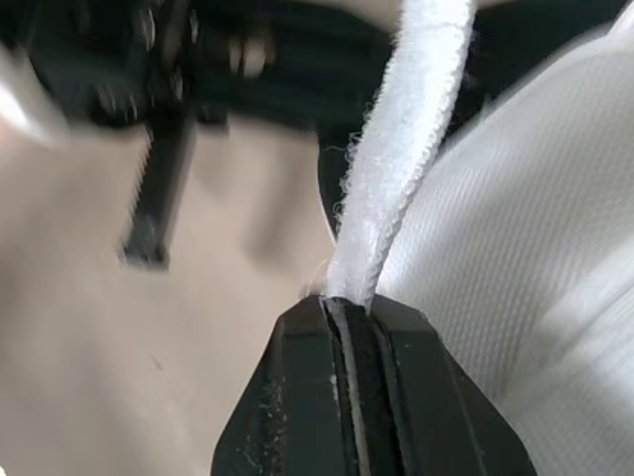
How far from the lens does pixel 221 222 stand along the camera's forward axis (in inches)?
8.04

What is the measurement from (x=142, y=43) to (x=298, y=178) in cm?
7.6

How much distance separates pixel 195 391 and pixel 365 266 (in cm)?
13.3

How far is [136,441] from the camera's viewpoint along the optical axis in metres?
0.203

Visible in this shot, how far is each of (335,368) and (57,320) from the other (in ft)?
0.655

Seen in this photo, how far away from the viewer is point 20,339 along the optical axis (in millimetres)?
244

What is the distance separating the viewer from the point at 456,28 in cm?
8.2

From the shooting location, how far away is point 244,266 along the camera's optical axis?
197 mm

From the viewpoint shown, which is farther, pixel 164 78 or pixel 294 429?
pixel 164 78

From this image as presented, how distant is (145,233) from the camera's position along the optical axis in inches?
6.44

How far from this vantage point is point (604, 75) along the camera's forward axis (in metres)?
0.109

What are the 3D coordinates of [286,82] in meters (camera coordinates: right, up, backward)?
(-0.008, 0.037, -0.145)

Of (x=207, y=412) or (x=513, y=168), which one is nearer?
(x=513, y=168)

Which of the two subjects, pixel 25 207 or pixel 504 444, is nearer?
pixel 504 444

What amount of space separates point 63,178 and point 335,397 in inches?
8.63

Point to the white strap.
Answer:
(427,61)

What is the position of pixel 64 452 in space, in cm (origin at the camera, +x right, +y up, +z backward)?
(-9.5, -8.1, -21.8)

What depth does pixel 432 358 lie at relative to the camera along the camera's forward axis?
6.9cm
